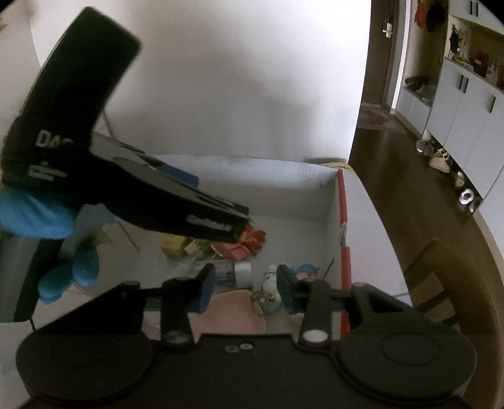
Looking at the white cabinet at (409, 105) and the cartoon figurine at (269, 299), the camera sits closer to the cartoon figurine.
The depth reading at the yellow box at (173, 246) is 28.9 centimeters.
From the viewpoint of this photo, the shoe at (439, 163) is 146.3 centimeters away.
